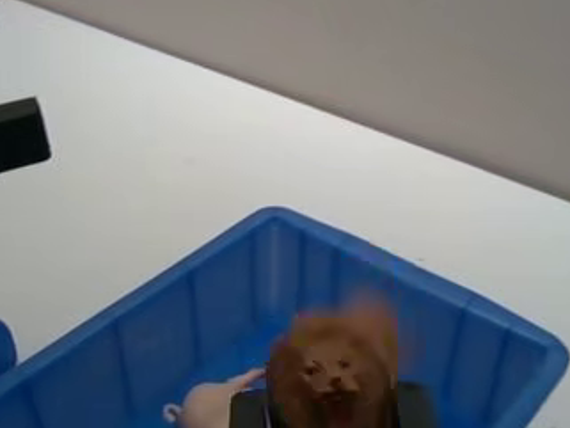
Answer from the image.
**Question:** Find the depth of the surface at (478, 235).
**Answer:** 49.0 cm

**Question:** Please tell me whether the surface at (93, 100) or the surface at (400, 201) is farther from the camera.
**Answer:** The surface at (93, 100)

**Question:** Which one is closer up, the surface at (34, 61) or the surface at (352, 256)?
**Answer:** The surface at (352, 256)

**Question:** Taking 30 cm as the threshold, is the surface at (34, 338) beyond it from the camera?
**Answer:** Yes

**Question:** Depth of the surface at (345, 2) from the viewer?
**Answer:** 58.4 cm

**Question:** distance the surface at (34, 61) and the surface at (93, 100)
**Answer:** 11.9 cm

